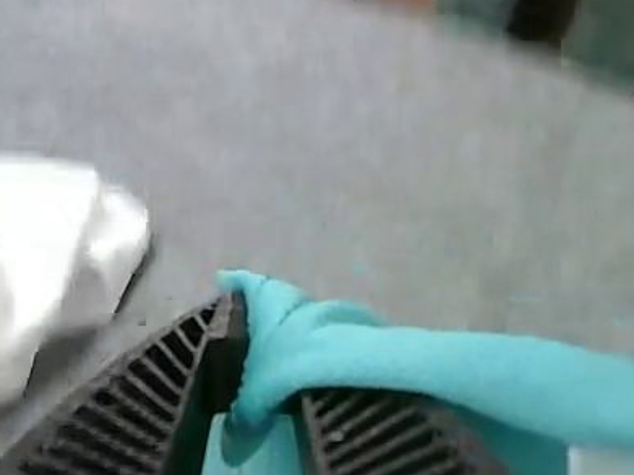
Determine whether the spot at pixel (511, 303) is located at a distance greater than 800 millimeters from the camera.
No

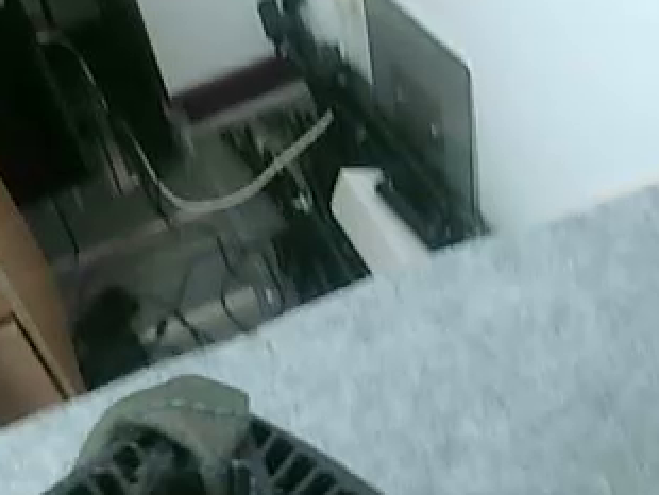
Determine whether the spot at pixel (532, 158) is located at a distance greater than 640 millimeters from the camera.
Yes

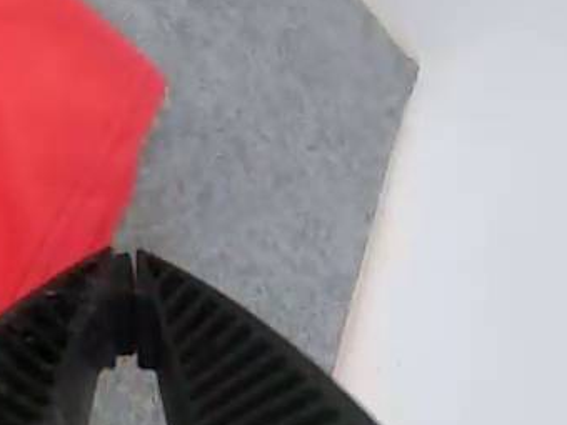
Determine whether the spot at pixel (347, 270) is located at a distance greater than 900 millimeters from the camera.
No

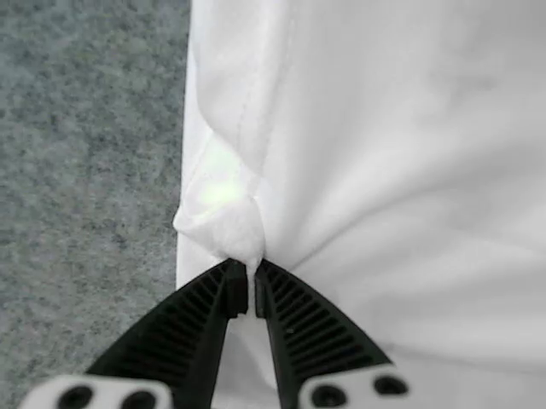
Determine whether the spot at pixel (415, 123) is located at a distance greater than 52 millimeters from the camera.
Yes

